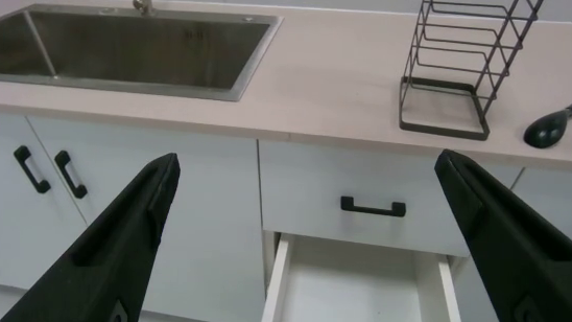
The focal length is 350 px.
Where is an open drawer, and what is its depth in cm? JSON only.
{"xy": [365, 300], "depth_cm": 72.5}
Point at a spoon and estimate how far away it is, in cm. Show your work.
Pixel: (553, 122)
Edge pixels: (550, 113), (562, 137)
Apparent size = sqrt((562 - 550)^2 + (137 - 113)^2) = 27 px
Physical size ≈ 3.6 cm
Depth = focal length * physical size / apparent size = 350 * 3.6 / 27 = 46.7 cm
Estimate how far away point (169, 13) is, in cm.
88.6
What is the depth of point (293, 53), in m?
0.68
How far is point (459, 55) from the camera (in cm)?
68.8
